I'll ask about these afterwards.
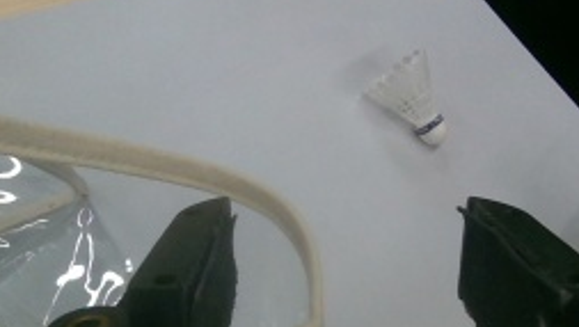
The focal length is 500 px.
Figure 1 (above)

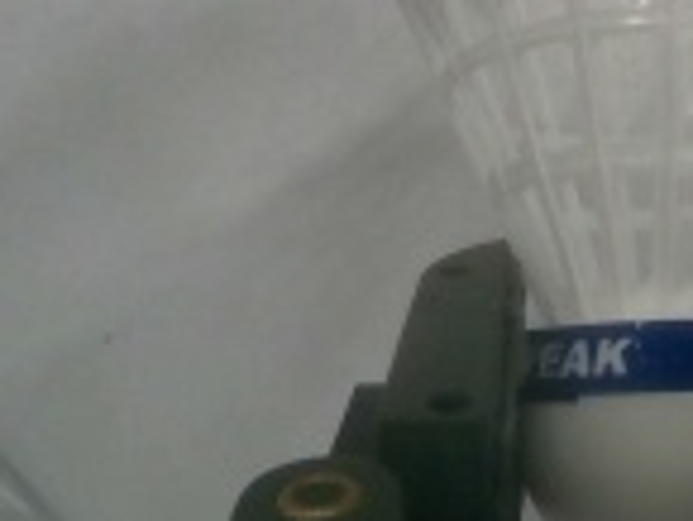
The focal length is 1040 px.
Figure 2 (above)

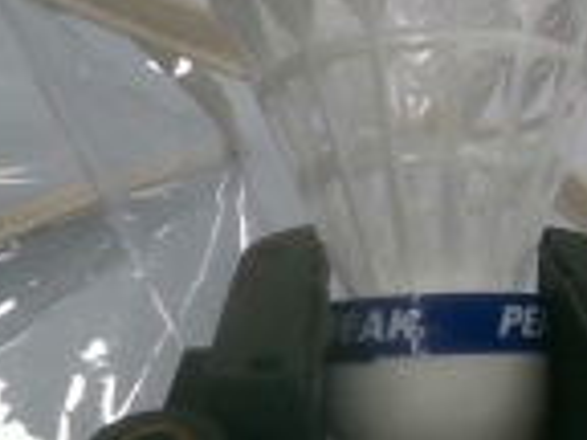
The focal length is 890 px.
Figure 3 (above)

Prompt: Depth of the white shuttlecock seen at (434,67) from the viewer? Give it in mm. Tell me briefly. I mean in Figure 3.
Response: It's roughly 83 millimeters from the lens.

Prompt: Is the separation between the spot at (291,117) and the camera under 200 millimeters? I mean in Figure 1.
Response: nope

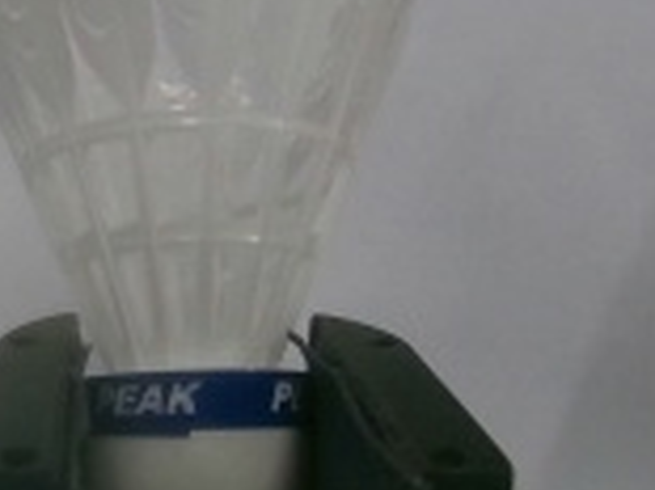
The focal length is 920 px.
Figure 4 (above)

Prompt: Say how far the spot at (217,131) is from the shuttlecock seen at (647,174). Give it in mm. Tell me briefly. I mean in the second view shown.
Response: roughly 88 millimeters

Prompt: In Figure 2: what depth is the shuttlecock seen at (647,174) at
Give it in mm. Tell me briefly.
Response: It's 76 millimeters away.

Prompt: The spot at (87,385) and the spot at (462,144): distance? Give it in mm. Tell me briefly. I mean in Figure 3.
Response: Best guess: 256 millimeters.

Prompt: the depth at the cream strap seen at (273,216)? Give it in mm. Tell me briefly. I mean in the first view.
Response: Around 170 millimeters.

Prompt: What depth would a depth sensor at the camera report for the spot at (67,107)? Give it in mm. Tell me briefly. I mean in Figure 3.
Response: The depth is 346 millimeters.

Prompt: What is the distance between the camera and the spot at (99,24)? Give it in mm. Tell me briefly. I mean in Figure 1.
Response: The depth is 380 millimeters.

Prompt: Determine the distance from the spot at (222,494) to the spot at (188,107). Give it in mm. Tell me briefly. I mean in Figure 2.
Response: ~55 millimeters

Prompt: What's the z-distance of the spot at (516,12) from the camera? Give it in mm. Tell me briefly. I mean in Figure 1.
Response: Approximately 644 millimeters.

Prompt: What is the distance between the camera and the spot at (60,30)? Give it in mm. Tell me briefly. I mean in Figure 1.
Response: The spot at (60,30) sits about 365 millimeters away.

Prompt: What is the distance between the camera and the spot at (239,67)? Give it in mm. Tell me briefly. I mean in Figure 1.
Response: About 411 millimeters.

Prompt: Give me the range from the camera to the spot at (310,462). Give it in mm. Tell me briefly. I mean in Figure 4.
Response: Approximately 89 millimeters.

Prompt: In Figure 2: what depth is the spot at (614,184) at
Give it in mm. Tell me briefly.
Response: 77 millimeters.

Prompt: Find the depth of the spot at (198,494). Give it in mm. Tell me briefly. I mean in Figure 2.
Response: Its depth is about 134 millimeters.

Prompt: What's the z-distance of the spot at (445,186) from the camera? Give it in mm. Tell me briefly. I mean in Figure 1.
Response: I'd say 435 millimeters.

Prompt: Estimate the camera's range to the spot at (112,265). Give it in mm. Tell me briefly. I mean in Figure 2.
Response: It's about 145 millimeters away.

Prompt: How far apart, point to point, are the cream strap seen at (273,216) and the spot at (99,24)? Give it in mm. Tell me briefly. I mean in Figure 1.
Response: Somewhere around 277 millimeters.

